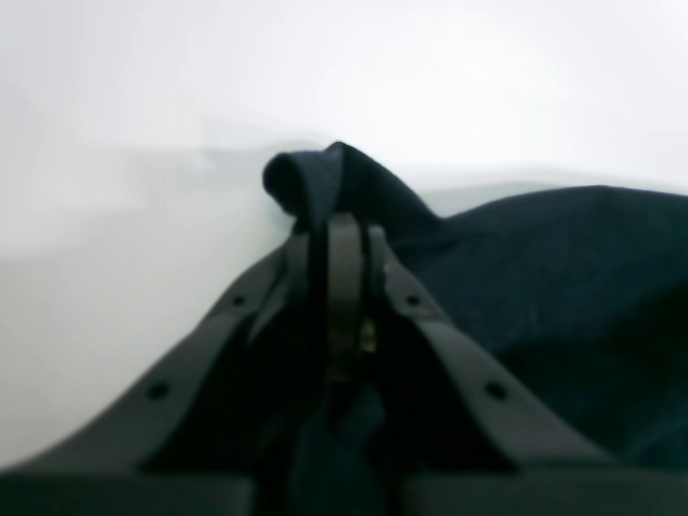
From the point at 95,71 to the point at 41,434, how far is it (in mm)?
105

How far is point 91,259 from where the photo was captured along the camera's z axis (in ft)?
0.356

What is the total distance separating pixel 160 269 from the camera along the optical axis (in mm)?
112

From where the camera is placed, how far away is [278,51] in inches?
4.53

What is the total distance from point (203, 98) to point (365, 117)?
0.048 m

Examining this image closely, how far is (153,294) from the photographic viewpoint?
112 millimetres

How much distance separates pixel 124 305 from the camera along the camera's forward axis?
0.110m

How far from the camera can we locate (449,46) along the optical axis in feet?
0.404

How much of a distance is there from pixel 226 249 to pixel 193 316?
0.072 ft

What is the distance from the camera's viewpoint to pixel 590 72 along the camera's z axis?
0.131 metres

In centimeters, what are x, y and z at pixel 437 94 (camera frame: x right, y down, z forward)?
(2.9, -5.1, 12.3)

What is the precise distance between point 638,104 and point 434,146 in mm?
75

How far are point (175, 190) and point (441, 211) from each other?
0.080 metres

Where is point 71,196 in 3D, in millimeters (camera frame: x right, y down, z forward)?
(-77, -17, 107)

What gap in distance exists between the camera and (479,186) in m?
0.126

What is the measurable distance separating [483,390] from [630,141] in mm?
119

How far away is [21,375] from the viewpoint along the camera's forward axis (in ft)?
0.349

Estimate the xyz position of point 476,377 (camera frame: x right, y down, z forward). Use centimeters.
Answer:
(2.3, 2.0, 6.7)
